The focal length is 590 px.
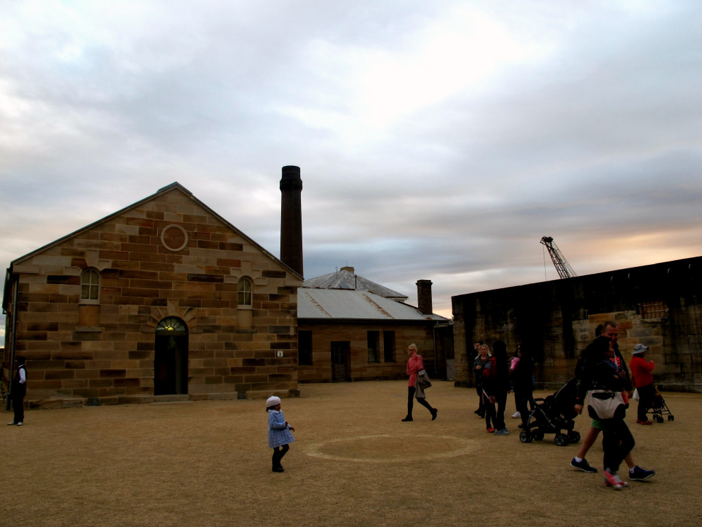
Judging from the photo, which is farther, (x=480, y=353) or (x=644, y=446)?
(x=480, y=353)

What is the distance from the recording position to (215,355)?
1952cm

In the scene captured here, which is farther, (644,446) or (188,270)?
(188,270)

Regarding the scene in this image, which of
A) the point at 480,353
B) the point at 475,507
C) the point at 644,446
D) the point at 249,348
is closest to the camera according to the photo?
the point at 475,507

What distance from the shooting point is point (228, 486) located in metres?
6.85

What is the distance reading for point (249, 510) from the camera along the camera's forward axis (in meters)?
5.75

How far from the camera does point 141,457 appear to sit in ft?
29.2

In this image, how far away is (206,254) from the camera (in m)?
19.9

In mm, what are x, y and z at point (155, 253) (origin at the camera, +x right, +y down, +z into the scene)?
(-6348, -324, 19125)

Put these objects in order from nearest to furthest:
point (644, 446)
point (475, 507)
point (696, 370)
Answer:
point (475, 507) → point (644, 446) → point (696, 370)

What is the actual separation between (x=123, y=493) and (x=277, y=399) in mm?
2129

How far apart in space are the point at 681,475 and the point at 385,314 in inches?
1078

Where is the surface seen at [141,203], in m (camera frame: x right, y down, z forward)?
(-6.78, -1.94, 19.03)

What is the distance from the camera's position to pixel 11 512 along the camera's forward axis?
586 centimetres

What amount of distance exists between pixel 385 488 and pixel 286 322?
48.3ft

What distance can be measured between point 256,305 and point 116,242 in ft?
16.3

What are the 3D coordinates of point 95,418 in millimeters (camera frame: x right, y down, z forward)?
(-6335, 3835, 14578)

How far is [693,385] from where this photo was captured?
55.3 ft

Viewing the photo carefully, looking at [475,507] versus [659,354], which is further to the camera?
[659,354]

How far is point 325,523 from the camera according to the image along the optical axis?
17.2ft

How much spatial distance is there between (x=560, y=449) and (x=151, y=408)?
12.2 m

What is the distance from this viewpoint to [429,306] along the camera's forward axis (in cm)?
3716

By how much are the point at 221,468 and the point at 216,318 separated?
39.8 feet
